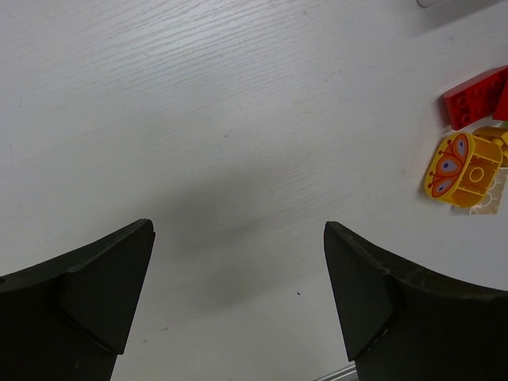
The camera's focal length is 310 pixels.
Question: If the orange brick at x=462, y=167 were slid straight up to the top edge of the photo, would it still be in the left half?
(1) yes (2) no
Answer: (2) no

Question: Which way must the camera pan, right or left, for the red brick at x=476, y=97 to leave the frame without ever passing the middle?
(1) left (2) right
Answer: (1) left

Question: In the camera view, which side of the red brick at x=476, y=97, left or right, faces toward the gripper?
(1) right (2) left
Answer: (2) left

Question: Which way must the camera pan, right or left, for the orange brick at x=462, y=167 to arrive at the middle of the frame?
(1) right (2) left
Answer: (1) right

